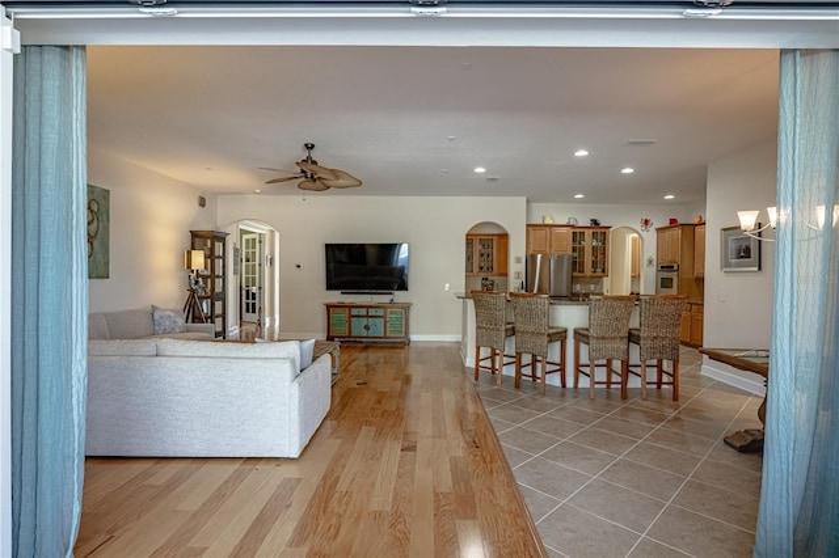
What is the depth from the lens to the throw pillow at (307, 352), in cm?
335.5
